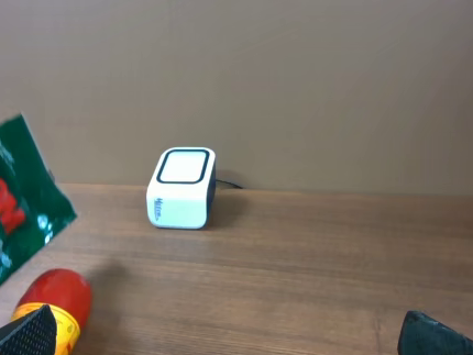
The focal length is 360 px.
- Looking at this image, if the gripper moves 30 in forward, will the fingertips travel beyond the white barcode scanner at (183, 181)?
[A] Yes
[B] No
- A
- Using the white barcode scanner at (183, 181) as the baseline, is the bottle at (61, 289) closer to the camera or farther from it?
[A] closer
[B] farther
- A
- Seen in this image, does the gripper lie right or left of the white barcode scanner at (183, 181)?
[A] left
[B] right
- B
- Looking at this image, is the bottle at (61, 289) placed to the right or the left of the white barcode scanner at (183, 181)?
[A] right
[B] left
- B
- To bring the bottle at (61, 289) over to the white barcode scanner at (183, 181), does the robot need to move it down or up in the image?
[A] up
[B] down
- A
